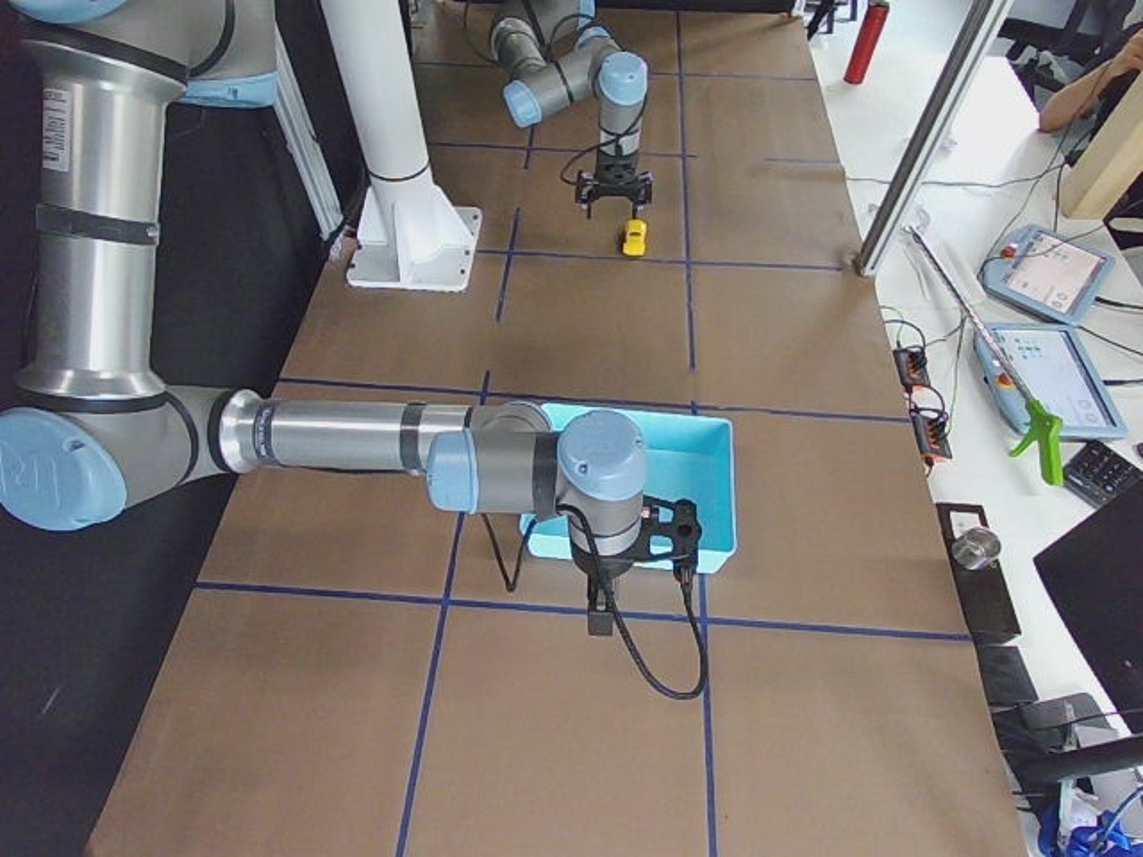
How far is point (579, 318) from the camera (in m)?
1.365
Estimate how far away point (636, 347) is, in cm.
132.1
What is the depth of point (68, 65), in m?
0.519
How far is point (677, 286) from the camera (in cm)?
141.6
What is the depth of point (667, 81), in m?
1.909
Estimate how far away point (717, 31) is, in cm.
207.6
